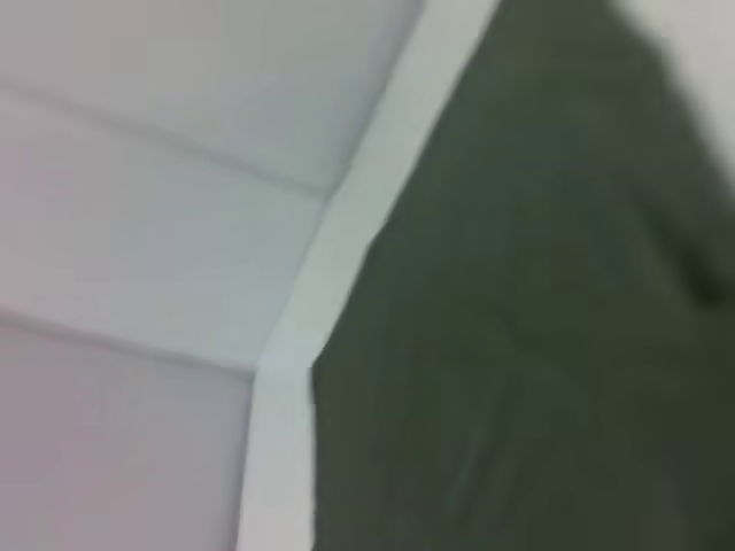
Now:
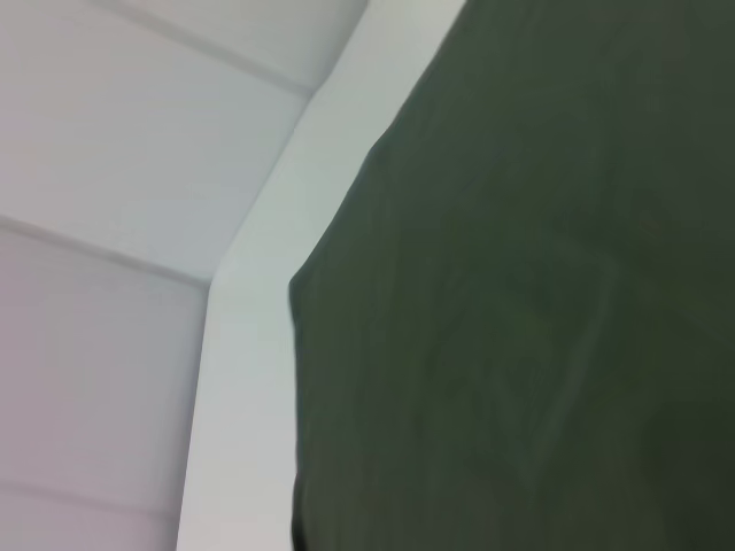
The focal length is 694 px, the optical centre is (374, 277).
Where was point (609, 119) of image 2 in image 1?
[504, 229]
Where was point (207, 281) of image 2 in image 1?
[251, 373]
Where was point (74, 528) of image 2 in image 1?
out of view
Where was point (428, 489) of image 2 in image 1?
[402, 534]
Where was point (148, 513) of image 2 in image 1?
out of view
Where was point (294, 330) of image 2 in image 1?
[315, 409]
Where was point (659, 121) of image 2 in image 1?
[530, 230]
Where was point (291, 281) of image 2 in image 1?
[312, 367]
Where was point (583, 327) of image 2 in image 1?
[491, 391]
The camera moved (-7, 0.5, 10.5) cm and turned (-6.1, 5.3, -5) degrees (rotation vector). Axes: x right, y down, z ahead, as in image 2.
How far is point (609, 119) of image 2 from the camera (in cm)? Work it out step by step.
Same point in image 1: (504, 229)
Lens distortion: small
With the camera's turn undone = (504, 229) rotated by (6.1, -5.3, 5) degrees = (447, 164)
Parallax in x = 447 - 609 = -162 px
Pixels from centre = 447 - 374 = 73 px
Depth = (focal length · move right - pixels from centre · move ahead) / parallax = (694 · (-7) - 73 · 10.5) / (-162) = (-4858 - 766.5) / (-162) = -5624.5 / (-162) = 34.7 cm
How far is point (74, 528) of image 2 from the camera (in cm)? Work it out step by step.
Same point in image 1: out of view, so can't triangulate
Estimated depth ≈ 80.0 cm
